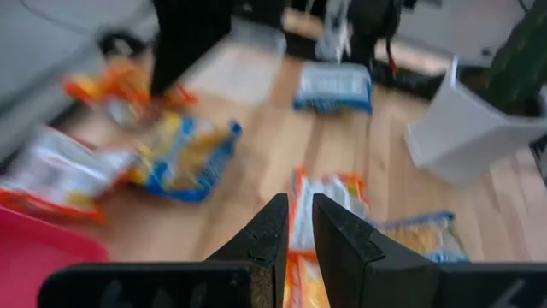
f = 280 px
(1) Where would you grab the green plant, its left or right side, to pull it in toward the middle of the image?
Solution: left
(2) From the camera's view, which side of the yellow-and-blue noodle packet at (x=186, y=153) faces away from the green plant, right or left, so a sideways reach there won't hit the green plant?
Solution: left
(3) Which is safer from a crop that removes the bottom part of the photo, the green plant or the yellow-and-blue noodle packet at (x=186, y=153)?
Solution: the green plant
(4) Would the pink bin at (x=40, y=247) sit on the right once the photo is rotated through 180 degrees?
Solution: yes
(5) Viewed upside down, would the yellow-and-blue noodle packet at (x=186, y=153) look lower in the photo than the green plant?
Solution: no
